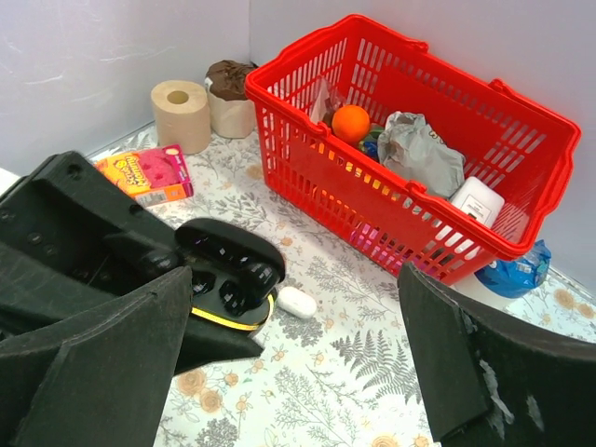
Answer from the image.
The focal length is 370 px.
1. Looking at the picture, what's the actual width of the red basket?
[A] 44.1 cm
[B] 71.3 cm
A
2. Say which is more distant from the camera: the floral-patterned table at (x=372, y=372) or the toilet roll.
[A] the floral-patterned table
[B] the toilet roll
B
